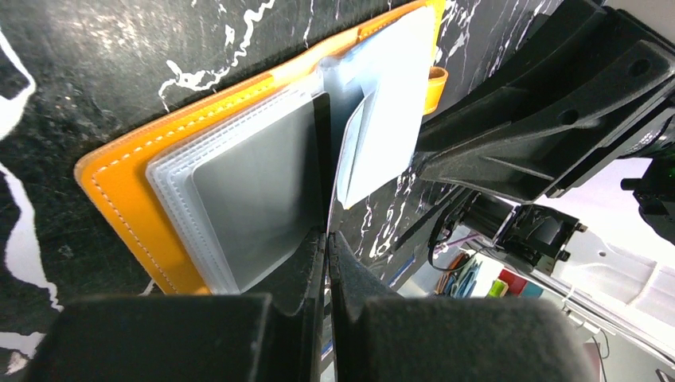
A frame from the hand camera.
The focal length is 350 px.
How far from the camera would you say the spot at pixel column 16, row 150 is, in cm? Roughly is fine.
7cm
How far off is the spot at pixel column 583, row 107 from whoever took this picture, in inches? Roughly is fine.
7in
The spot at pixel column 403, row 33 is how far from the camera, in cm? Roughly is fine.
14cm
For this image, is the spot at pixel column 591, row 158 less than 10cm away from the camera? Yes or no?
no
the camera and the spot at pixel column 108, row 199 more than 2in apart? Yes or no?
yes
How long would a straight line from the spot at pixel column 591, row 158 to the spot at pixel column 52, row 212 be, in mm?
249mm
